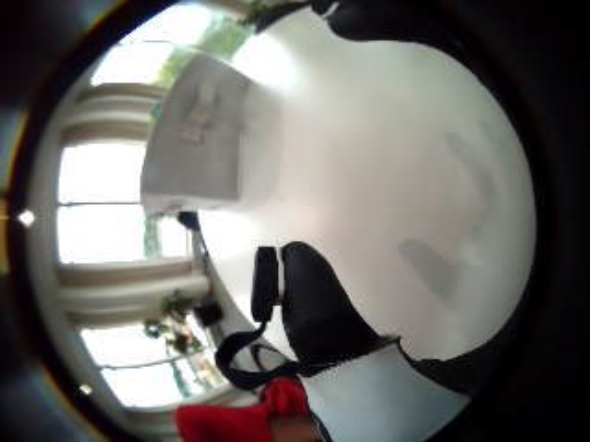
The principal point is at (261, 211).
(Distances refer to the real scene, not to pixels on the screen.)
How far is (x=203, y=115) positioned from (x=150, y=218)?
2.665 meters

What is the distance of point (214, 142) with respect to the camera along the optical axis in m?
0.243

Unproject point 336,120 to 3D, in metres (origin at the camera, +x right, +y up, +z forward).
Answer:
(0.087, 0.108, 0.138)

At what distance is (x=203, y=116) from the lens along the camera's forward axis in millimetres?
222

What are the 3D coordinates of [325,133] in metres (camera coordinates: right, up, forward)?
(0.076, 0.095, 0.150)

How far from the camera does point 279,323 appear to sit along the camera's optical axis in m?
0.193

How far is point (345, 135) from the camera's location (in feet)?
0.435

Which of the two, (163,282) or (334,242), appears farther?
(163,282)

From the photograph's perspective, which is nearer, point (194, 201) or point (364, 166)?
point (364, 166)

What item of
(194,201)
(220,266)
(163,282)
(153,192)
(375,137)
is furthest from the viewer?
(163,282)

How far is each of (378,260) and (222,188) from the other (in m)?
0.256

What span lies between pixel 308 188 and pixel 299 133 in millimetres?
80

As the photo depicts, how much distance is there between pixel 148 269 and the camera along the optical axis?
177.9cm

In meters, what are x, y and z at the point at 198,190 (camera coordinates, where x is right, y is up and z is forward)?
(-0.109, 0.036, 0.227)

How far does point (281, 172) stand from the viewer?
0.202 m

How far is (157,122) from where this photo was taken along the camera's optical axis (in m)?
0.173

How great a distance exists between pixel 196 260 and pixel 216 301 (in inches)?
31.91

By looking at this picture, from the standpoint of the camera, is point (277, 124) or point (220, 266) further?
point (220, 266)

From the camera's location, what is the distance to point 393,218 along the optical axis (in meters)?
0.101

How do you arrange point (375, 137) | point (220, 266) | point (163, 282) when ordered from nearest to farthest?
point (375, 137)
point (220, 266)
point (163, 282)

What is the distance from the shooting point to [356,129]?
12.3cm

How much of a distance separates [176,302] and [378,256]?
8.132 feet

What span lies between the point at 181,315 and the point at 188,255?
1137 millimetres
